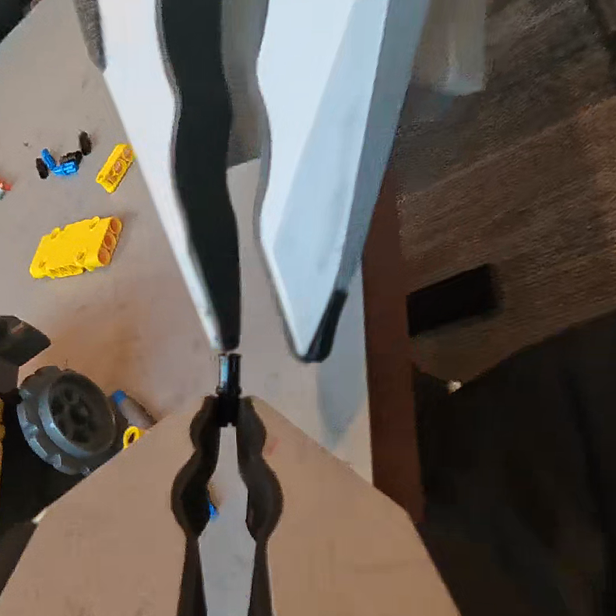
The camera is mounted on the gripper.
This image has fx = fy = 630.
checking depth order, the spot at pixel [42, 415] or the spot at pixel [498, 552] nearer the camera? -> the spot at pixel [42, 415]
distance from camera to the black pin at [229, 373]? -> 13.7 cm
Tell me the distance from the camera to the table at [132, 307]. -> 25.8 cm
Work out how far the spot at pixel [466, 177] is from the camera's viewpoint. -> 115.8 cm
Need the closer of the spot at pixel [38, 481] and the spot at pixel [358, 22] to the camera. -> the spot at pixel [358, 22]
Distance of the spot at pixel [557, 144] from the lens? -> 108.9 cm
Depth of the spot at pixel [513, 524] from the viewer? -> 26.3 cm
